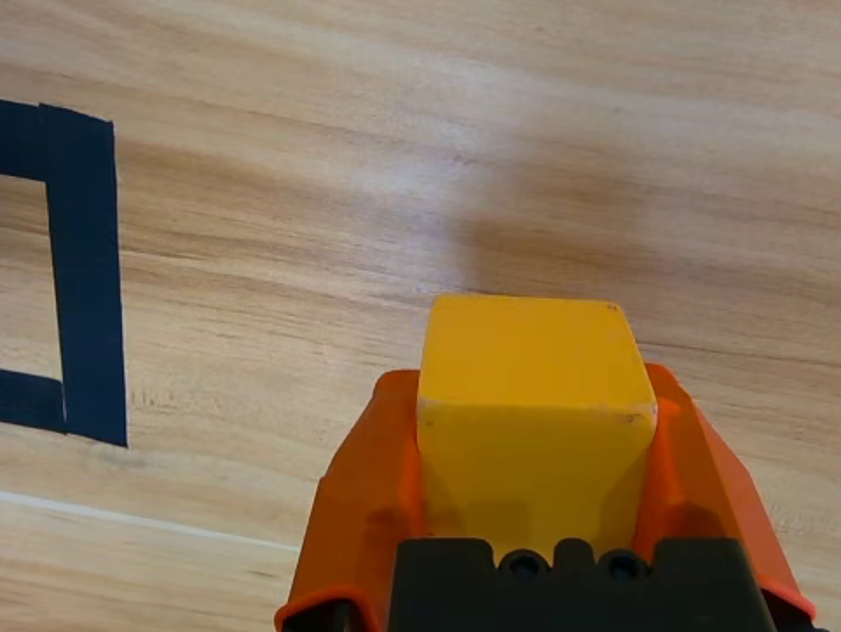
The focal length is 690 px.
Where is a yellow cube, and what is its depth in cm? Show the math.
Location: (536, 397)
Edge pixels: (417, 423), (654, 434)
Size in pixels = √((654 - 417)² + (434 - 423)²) = 237 px
Real size ≈ 3.9 cm
Distance from the camera = focal length × real size / size in pixels = 690 × 3.9 / 237 = 11.4 cm
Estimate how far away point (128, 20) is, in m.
0.17
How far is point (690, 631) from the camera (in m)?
0.07
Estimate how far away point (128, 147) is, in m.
0.18
